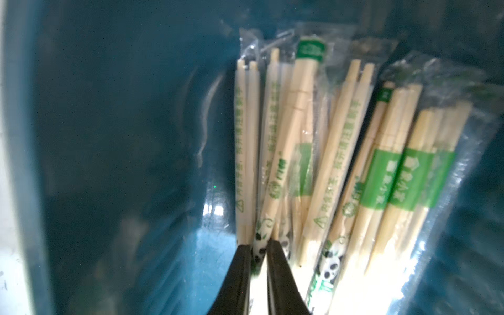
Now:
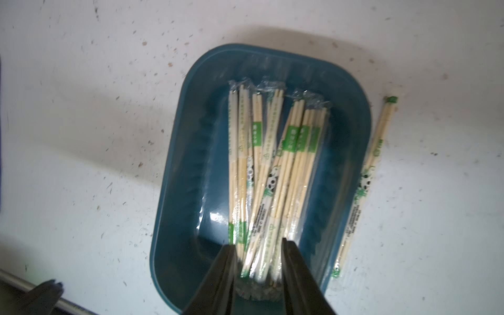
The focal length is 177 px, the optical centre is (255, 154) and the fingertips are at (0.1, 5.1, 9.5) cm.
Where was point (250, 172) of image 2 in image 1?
[285, 245]
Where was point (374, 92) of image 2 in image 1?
out of view
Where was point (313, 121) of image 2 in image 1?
[437, 138]
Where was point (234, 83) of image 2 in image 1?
[255, 40]
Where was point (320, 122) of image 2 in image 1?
[453, 138]
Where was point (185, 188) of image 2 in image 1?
[147, 300]
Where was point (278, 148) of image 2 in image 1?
[348, 200]
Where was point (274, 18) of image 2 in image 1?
out of view
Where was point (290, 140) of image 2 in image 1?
[382, 185]
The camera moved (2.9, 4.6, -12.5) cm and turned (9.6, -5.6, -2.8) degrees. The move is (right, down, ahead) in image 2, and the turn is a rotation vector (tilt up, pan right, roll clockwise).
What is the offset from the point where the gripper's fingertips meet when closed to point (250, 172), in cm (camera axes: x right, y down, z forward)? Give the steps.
Same point in image 1: (285, 245)
Lens distortion: small
Without the rotation = (285, 245) rotated by (-9.6, 5.6, 2.8) degrees = (302, 291)
Shift in y = 291 − 172 = 119 px
Pixels from centre = 291 − 154 = 137 px
Depth = (focal length × move down − pixels from centre × move ahead) / shift = (177 × 4.6 − 137 × (-12.5)) / 119 = (814.2 − (-1712.5)) / 119 = 2526.7 / 119 = 21.2 cm
Right of the camera ≈ -0.5 cm
Down from the camera ≈ 2.0 cm
Offset = (right, down, depth) − fingertips = (-0.5, 2.0, 21.2) − (0.1, 5.1, 9.5) = (-0.6, -3.1, 11.7) cm
If I closed now, would that point be between the fingertips? no
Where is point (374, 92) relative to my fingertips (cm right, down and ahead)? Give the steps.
Same point in image 1: out of view, so can't triangulate
Depth by eye ≈ 19.9 cm
Right of the camera ≈ 13.5 cm
Down from the camera ≈ -6.6 cm
Offset = (right, down, depth) − fingertips = (13.5, -6.6, 19.9) − (0.1, 5.1, 9.5) = (13.4, -11.7, 10.4) cm
If I closed now, would that point be between the fingertips? no
